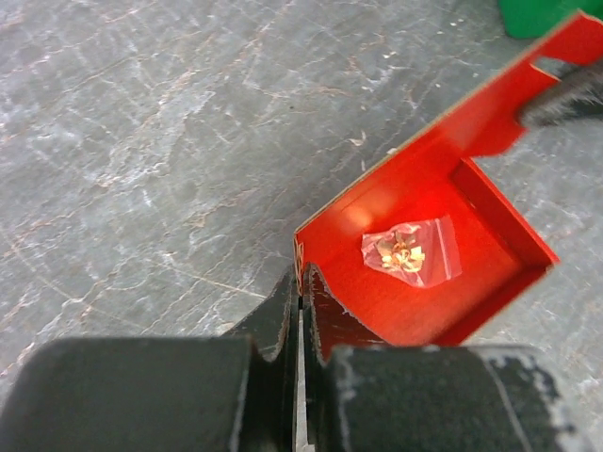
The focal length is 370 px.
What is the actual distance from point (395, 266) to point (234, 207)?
107mm

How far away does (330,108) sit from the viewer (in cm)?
25.5

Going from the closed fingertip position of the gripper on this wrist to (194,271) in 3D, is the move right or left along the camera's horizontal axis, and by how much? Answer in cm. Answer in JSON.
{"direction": "left", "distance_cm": 6.7}

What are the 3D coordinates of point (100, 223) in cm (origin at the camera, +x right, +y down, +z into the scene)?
(-13.0, -0.2, 23.0)

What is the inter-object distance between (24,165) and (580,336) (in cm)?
36.9

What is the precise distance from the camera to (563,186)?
24.9 centimetres

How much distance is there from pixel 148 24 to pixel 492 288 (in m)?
0.296

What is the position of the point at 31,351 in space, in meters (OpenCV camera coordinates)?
(-0.160, 0.072, 0.212)

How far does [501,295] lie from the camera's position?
22.2cm

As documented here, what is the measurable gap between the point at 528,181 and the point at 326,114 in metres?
0.145

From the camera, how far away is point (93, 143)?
9.51 inches

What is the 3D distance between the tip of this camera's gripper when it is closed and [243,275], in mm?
86

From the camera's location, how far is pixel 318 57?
0.865 feet

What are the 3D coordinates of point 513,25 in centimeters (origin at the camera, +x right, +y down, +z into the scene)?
(15.1, -14.7, 26.7)

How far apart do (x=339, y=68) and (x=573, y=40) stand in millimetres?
156

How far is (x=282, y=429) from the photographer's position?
0.064 metres

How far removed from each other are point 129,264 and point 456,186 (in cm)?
20.9

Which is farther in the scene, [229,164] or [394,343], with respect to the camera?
[229,164]

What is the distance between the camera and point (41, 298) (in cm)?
21.8

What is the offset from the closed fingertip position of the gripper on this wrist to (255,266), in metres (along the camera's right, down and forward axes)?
(-0.029, 0.005, 0.079)

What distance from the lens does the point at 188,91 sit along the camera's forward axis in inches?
9.96

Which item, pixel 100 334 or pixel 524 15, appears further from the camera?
pixel 524 15

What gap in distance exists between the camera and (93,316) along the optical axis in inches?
8.56

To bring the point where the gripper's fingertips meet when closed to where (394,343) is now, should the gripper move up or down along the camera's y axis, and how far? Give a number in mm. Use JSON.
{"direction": "down", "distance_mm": 49}

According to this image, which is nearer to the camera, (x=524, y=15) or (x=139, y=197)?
(x=139, y=197)
